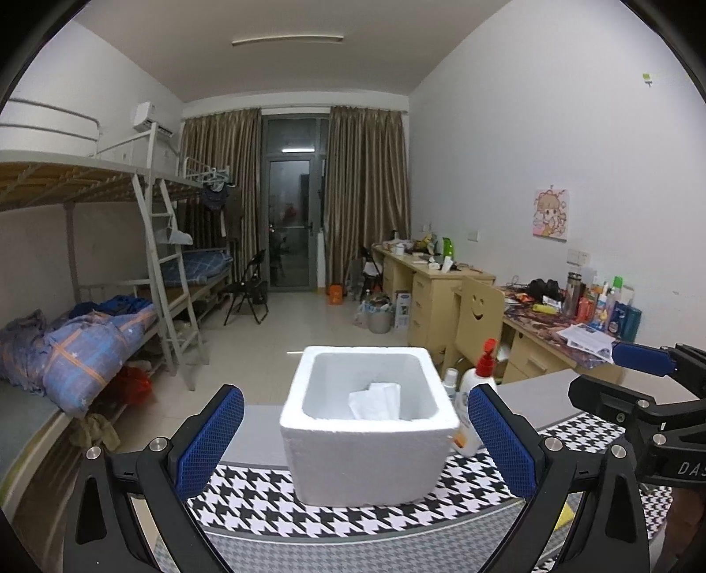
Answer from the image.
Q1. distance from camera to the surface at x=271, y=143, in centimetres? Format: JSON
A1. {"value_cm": 325.3}

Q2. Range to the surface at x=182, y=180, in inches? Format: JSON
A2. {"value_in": 69.7}

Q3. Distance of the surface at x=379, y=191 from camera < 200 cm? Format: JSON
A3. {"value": false}

